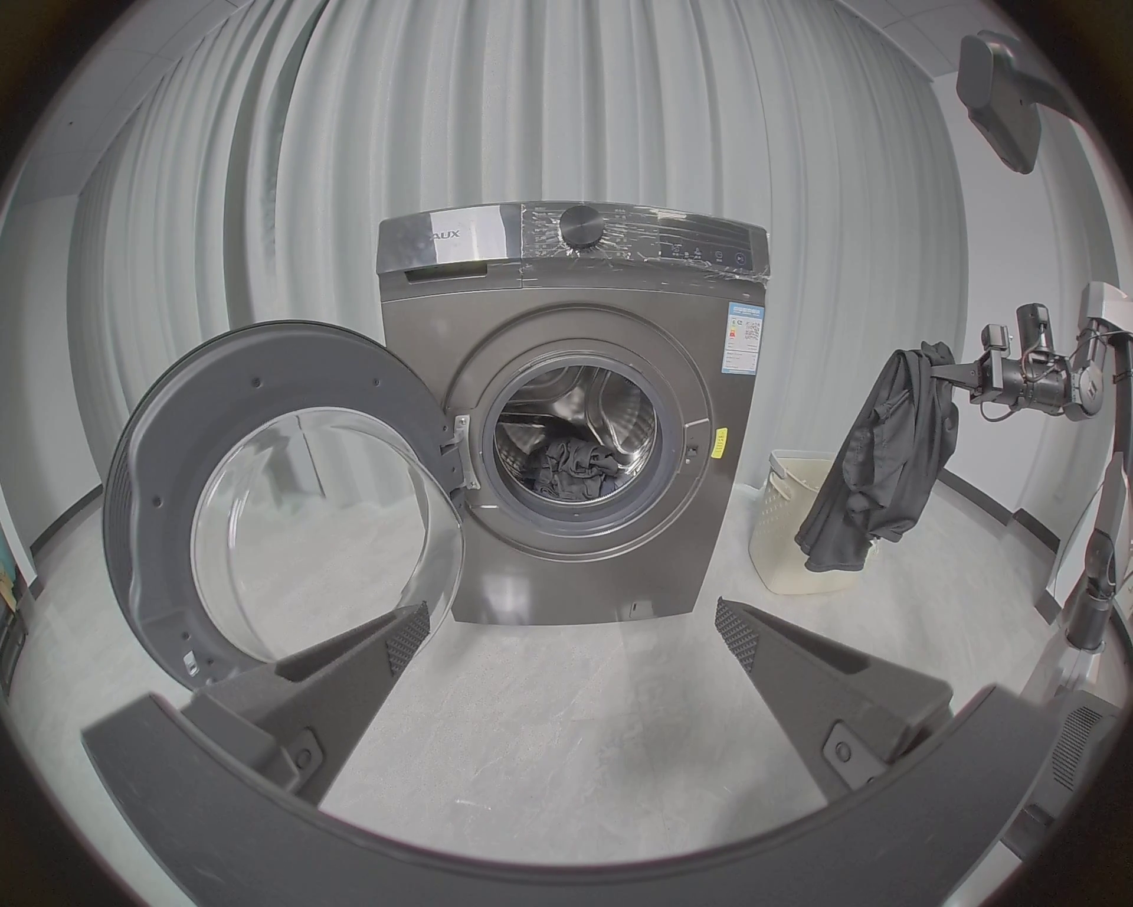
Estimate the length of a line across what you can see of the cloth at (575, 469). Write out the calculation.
True size: about 20.8 cm
Opposite edges: (531, 469), (618, 469)
Size in the image = 618 - 531 = 87 px
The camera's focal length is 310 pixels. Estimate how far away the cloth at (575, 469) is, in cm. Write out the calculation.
Depth = focal length * true size / size in the image = 310 * 20.8 / 87 = 74.1 cm
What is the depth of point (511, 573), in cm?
60.2
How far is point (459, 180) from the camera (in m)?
0.717
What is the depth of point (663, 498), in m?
0.548
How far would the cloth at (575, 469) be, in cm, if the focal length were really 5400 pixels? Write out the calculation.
Depth = focal length * true size / size in the image = 5400 * 20.8 / 87 = 1291.0 cm
